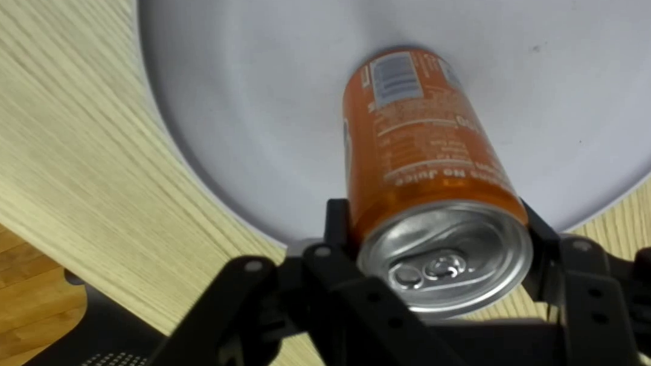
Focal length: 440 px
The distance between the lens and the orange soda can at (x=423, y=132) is 0.137 metres.
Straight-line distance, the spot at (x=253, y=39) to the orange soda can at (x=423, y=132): 0.095 metres.
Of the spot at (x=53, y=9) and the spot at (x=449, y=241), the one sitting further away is the spot at (x=53, y=9).
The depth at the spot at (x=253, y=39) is 0.193 metres.
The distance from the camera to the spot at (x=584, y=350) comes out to 0.078 metres.
